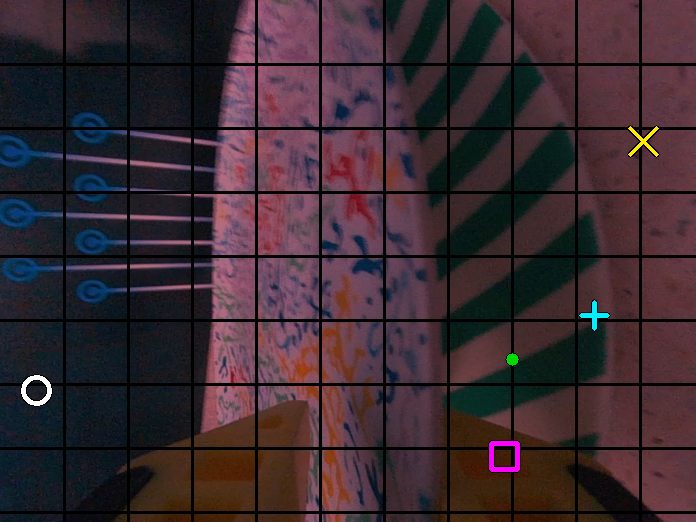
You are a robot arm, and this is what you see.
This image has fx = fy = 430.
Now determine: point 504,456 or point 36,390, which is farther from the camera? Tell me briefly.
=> Looks like point 36,390.
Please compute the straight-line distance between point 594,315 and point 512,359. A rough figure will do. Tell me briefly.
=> About 25 millimetres.
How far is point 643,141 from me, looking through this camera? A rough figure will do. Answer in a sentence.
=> It's roughly 88 millimetres from the lens.
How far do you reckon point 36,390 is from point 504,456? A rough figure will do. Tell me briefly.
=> Straight line: 346 millimetres.
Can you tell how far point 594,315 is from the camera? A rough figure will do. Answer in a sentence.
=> It's roughly 86 millimetres from the lens.
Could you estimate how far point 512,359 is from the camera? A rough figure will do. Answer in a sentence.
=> It's roughly 104 millimetres from the lens.
